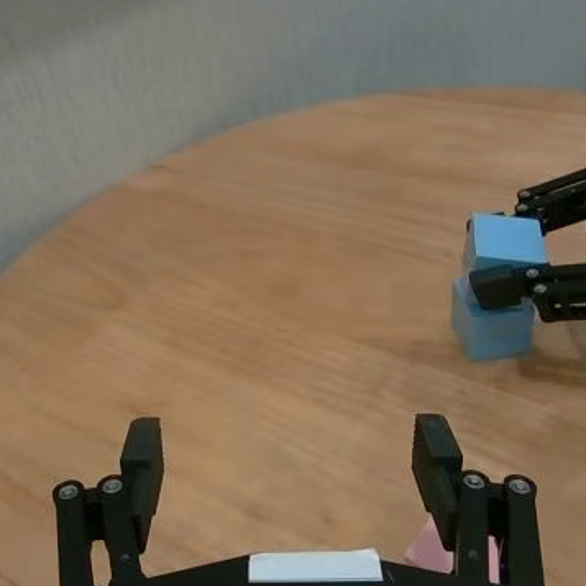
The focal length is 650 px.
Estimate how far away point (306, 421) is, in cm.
31.0
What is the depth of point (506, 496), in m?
0.140
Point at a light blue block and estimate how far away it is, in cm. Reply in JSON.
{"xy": [496, 238], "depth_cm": 29.1}
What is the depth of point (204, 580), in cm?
10.4
